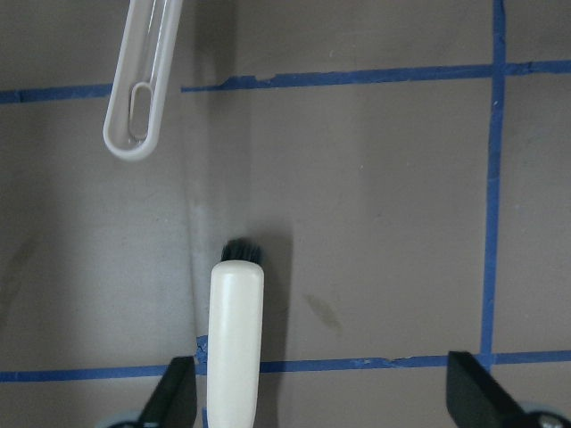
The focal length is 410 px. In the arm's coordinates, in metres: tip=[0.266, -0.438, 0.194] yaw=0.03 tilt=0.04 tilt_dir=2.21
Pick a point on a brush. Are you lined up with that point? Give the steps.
Brush: pixel (236, 280)
Where the gripper would land: (306, 260)
Gap right in the image ~ -0.054 m
Gap up in the image ~ -0.004 m
Image right, in the arm's axes = (cos(yaw), sin(yaw)) = (cos(0.03), sin(0.03)) = (1.000, 0.030)
Image up, in the arm's axes = (-sin(yaw), cos(yaw)) = (-0.030, 1.000)
Move = gap right * image right + gap up * image up = -0.054 * (1.000, 0.030) + (-0.004) * (-0.030, 1.000) = (-0.054, -0.006) m
Goal = tip + move = (0.266, -0.438) + (-0.054, -0.006) = (0.212, -0.444) m
Length of the move = sqrt((-0.054)**2 + (-0.006)**2) = 0.054 m
Lined up (within 0.02 m)? 0.054 >= 0.02, so no
